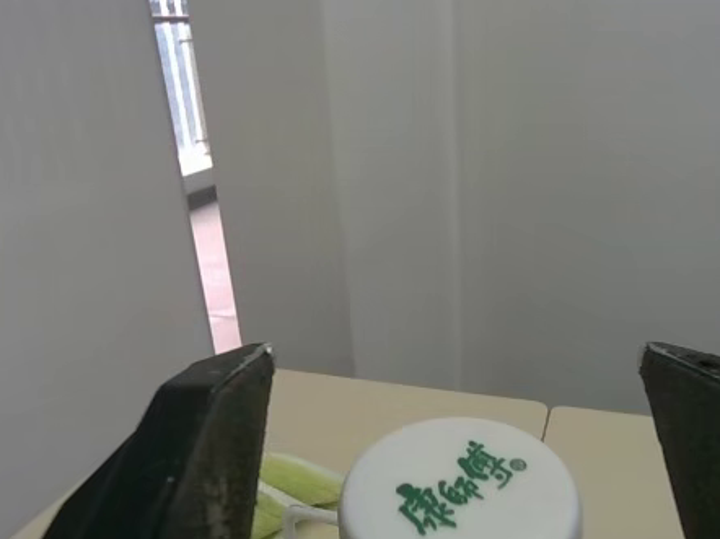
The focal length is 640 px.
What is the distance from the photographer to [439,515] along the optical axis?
70 millimetres

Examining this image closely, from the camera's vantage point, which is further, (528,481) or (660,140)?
(660,140)

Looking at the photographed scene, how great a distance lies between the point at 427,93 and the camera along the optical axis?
83.8cm

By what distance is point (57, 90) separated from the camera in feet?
2.142

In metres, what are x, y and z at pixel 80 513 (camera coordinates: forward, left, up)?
(0.062, 0.027, -0.024)

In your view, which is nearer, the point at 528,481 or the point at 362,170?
the point at 528,481

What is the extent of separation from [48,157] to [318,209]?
11.77 inches

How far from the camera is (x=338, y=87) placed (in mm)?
753

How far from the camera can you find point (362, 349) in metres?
0.871

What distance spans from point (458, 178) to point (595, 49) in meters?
0.230

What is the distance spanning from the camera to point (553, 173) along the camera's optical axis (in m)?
0.820

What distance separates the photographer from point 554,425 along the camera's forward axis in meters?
0.589

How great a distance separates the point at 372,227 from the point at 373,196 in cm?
3.9

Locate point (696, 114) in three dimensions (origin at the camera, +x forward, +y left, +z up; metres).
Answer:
(0.752, -0.403, 0.186)

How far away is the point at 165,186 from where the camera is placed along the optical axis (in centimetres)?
77.9

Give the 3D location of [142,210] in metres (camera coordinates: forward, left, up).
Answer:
(0.755, 0.247, 0.066)

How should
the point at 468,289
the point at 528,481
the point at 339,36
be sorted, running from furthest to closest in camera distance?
the point at 468,289, the point at 339,36, the point at 528,481

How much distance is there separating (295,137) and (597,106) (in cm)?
37.0

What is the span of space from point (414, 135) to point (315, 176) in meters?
0.145

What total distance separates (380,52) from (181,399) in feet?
2.483

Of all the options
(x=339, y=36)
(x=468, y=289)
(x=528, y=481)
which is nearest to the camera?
(x=528, y=481)

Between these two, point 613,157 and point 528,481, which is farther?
point 613,157

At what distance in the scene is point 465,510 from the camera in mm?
69
